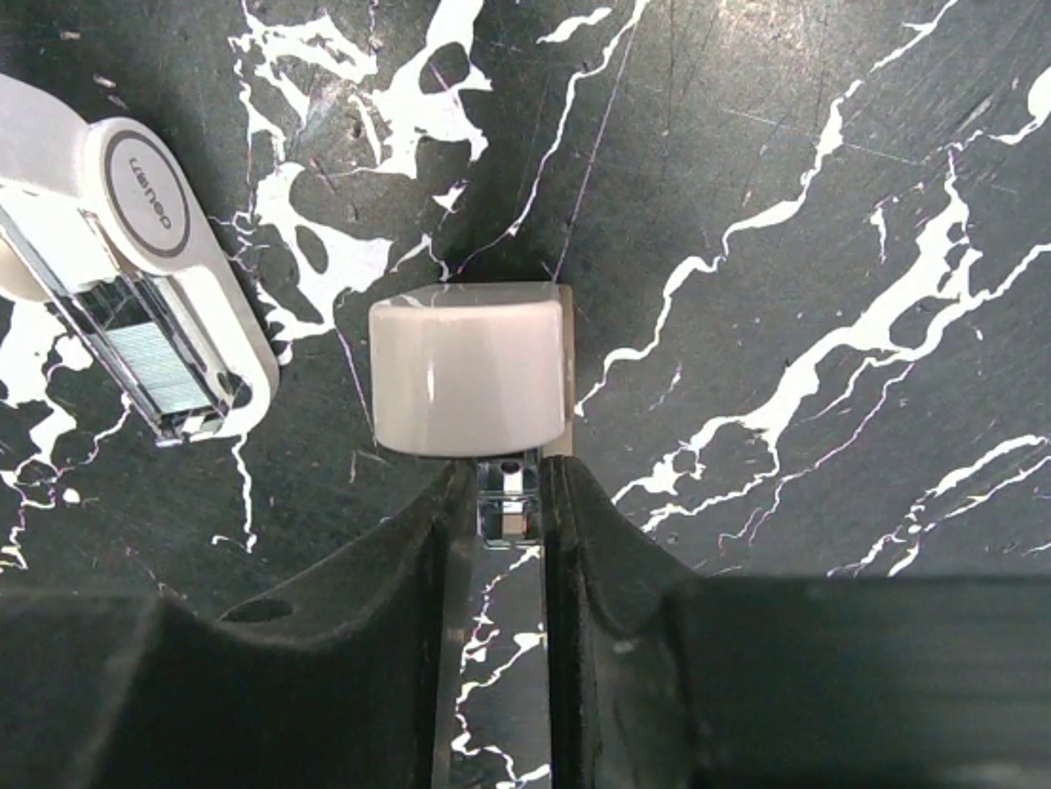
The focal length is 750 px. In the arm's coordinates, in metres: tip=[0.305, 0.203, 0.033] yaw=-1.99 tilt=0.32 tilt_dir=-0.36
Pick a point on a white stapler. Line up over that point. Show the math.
White stapler: at (69, 215)
Where the gripper would land: (510, 469)
Error right in the picture: about -0.070 m
Error up in the picture: about 0.053 m
Picture right, in the arm's axes = (cos(yaw), sin(yaw)) = (cos(-1.99), sin(-1.99)) = (-0.407, -0.913)
Picture up, in the arm's axes = (-sin(yaw), cos(yaw)) = (0.913, -0.407)
Move = error right * picture right + error up * picture up = -0.070 * (-0.407, -0.913) + 0.053 * (0.913, -0.407) = (0.077, 0.042) m
New position = tip + move = (0.305, 0.203) + (0.077, 0.042) = (0.382, 0.245) m
Distance to move = sqrt(0.077^2 + 0.042^2) = 0.088 m
Lined up before the move (within 0.02 m)? 0.088 >= 0.02, so no
